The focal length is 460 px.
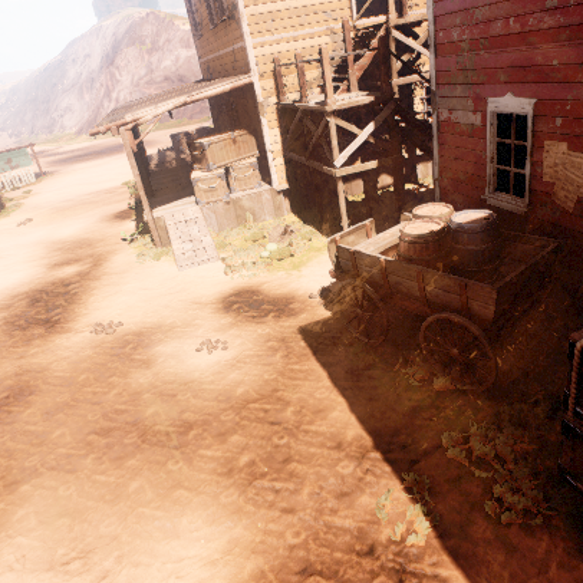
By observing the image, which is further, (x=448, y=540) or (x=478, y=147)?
(x=478, y=147)

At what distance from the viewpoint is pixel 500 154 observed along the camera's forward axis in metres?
7.77

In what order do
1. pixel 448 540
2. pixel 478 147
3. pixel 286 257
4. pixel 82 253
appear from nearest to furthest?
pixel 448 540 < pixel 478 147 < pixel 286 257 < pixel 82 253

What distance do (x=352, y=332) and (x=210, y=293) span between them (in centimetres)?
393

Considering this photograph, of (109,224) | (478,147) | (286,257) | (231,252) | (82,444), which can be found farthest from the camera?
(109,224)

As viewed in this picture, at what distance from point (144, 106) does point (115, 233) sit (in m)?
4.70

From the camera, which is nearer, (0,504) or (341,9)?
(0,504)

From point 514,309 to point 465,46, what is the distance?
4.39 meters

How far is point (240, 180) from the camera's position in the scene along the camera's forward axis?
1414 cm

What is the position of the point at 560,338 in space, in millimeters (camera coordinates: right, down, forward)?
(3996, 683, 6801)

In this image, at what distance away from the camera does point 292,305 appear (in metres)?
9.28

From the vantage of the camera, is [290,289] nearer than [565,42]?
No

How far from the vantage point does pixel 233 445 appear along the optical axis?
616 centimetres

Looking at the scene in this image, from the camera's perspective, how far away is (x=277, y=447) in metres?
6.00

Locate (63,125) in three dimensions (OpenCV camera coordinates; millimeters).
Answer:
(-31465, -23028, 63217)

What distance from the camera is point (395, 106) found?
1013 centimetres

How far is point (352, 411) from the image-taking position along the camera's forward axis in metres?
6.33

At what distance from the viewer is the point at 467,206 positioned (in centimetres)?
844

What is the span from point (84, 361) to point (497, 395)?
23.5 feet

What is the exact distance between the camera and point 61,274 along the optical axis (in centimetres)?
1324

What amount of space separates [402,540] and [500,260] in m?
4.21

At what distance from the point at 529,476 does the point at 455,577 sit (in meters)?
1.40

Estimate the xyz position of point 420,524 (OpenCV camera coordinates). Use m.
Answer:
(1.30, 2.34, 4.68)
